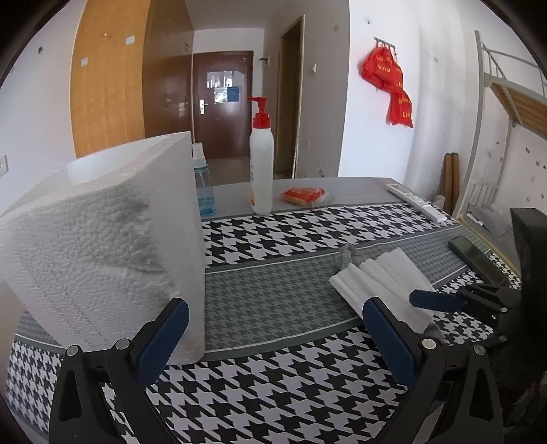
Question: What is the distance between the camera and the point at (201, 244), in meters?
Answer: Its depth is about 0.249 meters.

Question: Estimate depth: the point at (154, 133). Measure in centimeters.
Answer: It's roughly 118.8 centimeters from the lens.

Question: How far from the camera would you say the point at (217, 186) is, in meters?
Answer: It's roughly 0.473 meters from the lens.

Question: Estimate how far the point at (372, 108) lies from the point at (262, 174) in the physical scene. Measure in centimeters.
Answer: Estimated: 134.3 centimeters.

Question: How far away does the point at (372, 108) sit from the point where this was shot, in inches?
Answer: I'd say 45.2 inches.

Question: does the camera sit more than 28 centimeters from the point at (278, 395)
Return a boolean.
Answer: false

